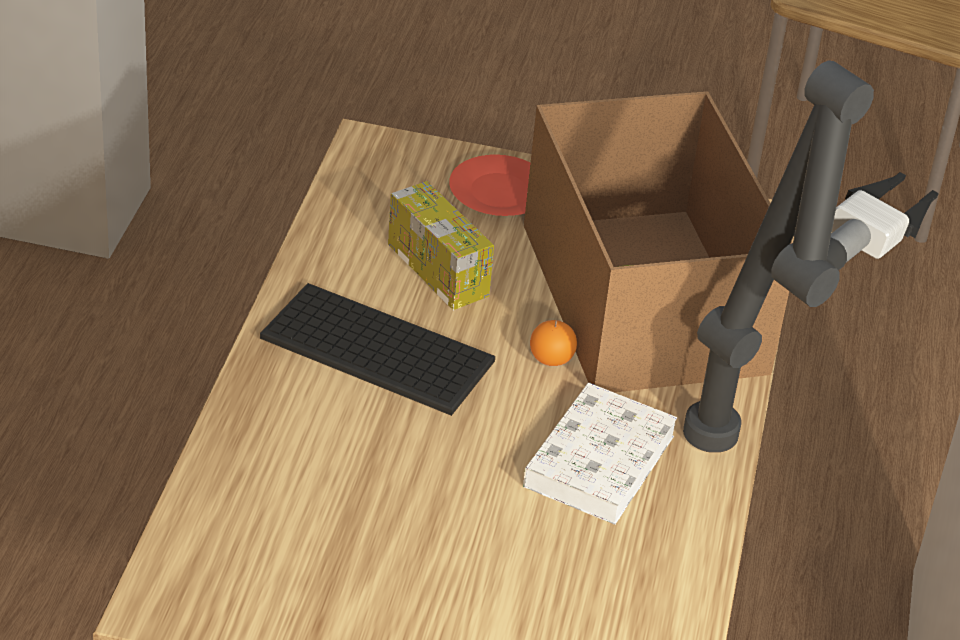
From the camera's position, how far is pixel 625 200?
10.550 ft

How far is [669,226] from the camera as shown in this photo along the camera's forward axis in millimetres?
3228

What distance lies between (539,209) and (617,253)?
146mm

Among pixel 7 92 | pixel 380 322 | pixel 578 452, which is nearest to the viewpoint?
pixel 578 452

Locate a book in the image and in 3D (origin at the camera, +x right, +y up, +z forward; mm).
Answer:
(600,453), at (157, -174, 2790)

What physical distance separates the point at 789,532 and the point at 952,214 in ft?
3.523

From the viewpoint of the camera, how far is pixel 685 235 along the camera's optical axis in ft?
10.544

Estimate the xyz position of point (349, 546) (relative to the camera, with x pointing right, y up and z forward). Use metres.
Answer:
(-0.163, -0.284, 2.679)

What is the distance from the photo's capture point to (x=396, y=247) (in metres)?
3.129

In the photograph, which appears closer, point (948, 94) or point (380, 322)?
point (380, 322)

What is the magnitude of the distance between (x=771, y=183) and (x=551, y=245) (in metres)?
1.626

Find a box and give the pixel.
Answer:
(440,245)

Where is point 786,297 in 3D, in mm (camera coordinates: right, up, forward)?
(415, 30, 2897)

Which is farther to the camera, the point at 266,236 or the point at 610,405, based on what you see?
the point at 266,236

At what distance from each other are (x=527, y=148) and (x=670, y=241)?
4.790 feet

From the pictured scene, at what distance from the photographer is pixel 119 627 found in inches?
100.45

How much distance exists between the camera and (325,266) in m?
3.101

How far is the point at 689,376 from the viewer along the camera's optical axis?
2.951 m

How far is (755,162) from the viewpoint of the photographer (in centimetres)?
452.8
